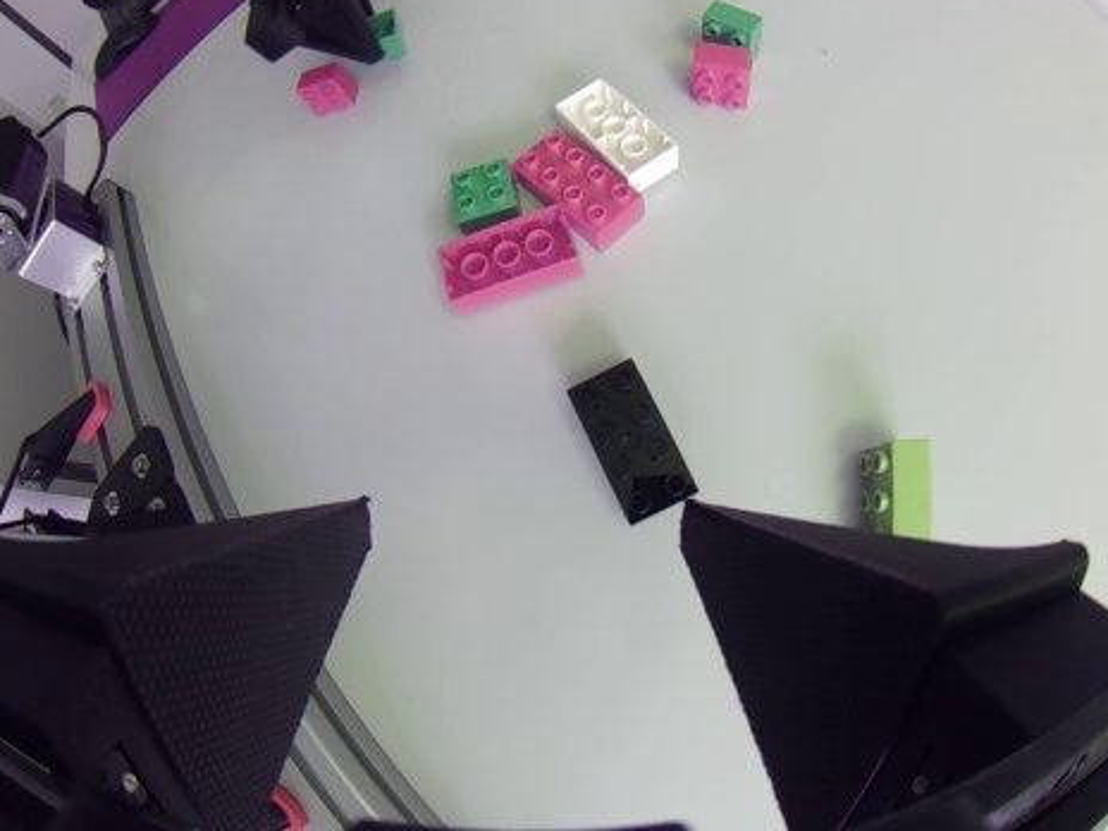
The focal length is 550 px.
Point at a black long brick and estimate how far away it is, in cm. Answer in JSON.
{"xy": [629, 435], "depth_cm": 21.9}
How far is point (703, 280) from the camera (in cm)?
24.6
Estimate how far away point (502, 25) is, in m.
0.319
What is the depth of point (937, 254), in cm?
22.0
